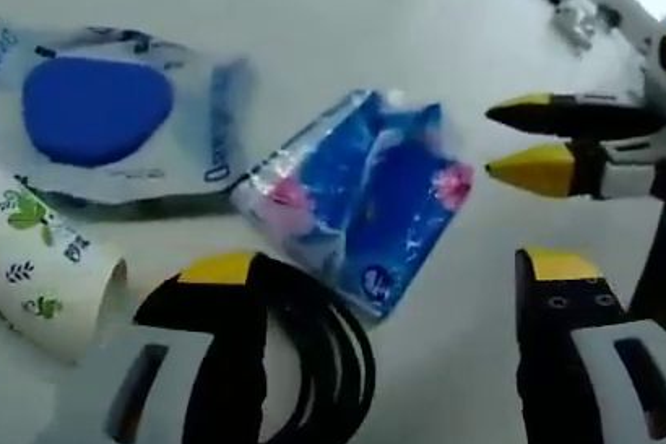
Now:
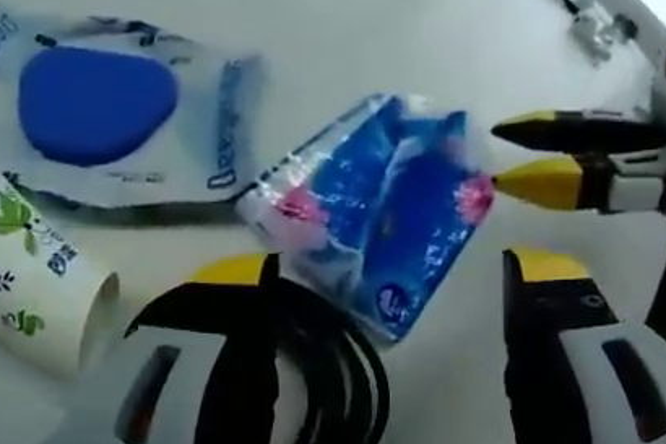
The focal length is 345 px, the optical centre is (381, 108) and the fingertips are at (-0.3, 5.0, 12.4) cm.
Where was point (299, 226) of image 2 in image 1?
[289, 213]
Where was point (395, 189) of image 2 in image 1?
[375, 177]
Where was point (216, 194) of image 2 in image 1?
[212, 186]
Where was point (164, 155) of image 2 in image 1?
[163, 153]
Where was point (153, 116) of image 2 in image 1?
[150, 119]
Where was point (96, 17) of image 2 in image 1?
[93, 27]
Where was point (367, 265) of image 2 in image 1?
[351, 246]
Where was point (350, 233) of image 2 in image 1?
[335, 217]
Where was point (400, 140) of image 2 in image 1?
[380, 132]
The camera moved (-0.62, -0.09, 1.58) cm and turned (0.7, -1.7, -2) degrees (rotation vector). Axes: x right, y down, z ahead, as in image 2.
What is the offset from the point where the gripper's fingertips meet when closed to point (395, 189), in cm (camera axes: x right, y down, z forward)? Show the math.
In image 1: (375, 177)
Lens distortion: small
Without the rotation = (375, 177) rotated by (-0.7, 1.7, 2) degrees = (383, 181)
Shift in x = 383 - 395 = -12 px
Pixels from centre = 383 - 381 = 2 px
Depth = (focal length × move right - pixels from centre × move ahead) / shift = (345 × (-0.62) - 2 × 1.58) / (-12) = (-213.9 - 3.16) / (-12) = -217.06 / (-12) = 18.1 cm
Right of the camera = (x - centre x) × depth / focal length = (395 - 381) × 18.1 / 345 = 0.7 cm
Down from the camera = (y - centre y) × depth / focal length = (189 - 108) × 18.1 / 345 = 4.2 cm
From the fingertips = (right, down, depth) - fingertips = (0.7, 4.2, 18.1) - (-0.3, 5.0, 12.4) = (1.0, -0.8, 5.7) cm
Would closing now pinch that exact spot? no
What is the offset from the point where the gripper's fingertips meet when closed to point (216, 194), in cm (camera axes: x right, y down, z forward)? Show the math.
In image 1: (212, 186)
Lens distortion: too large to triangulate
Estimated depth ≈ 13.8 cm
Right of the camera ≈ -7.3 cm
Down from the camera ≈ 3.8 cm
From the fingertips = (right, down, depth) - fingertips = (-7.3, 3.8, 13.8) - (-0.3, 5.0, 12.4) = (-7.0, -1.2, 1.4) cm
Would closing now pinch that exact spot? no
